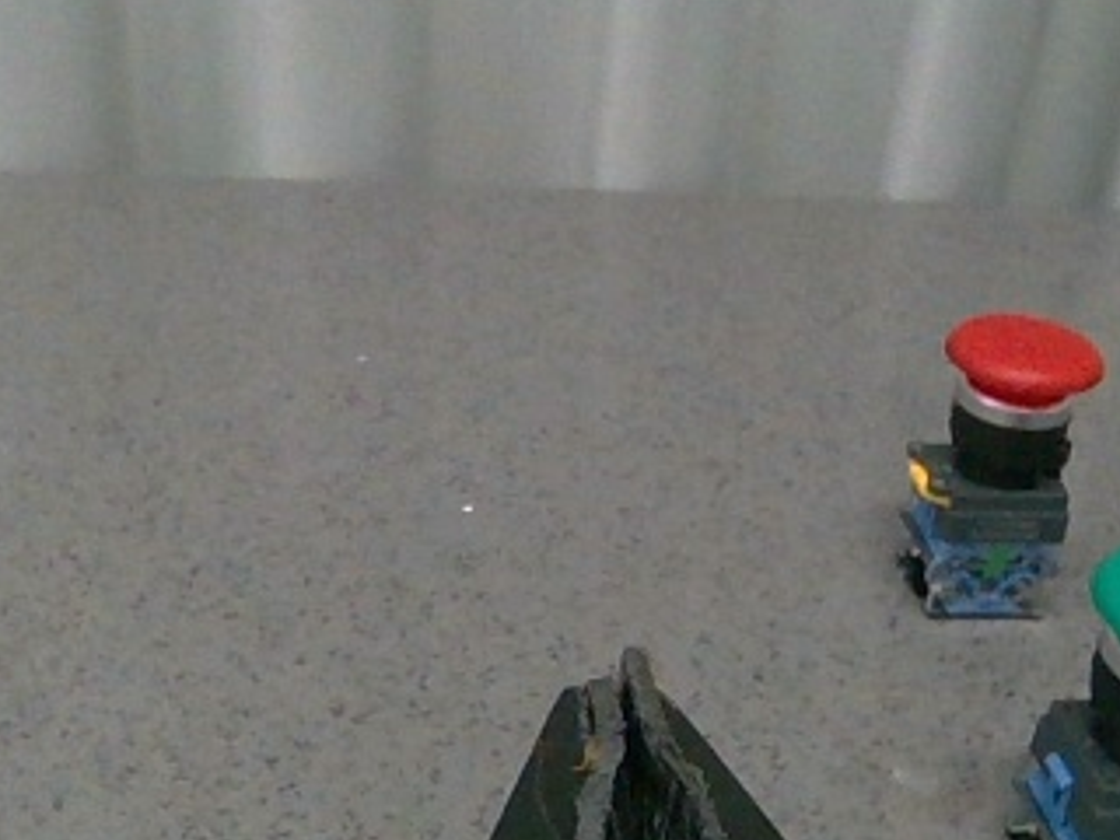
[INFO] the red-capped button near (1016,362) width, estimated: 3.6 cm
